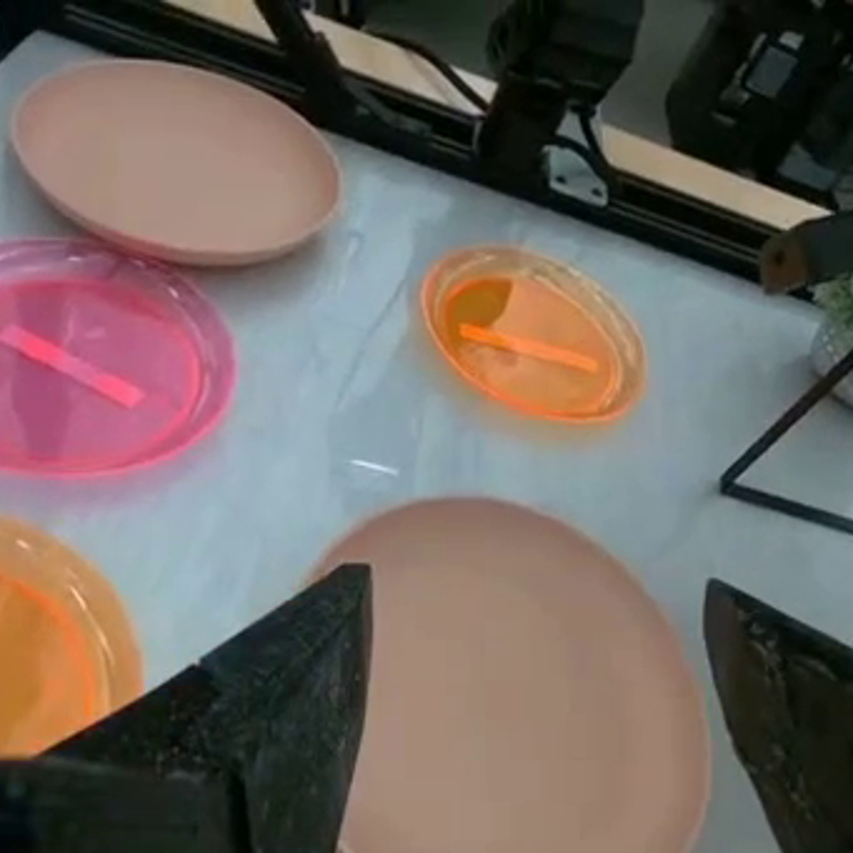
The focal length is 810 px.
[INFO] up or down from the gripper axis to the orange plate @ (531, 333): Down.
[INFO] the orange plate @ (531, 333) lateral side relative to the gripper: Right.
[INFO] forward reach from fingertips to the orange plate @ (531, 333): 42cm.
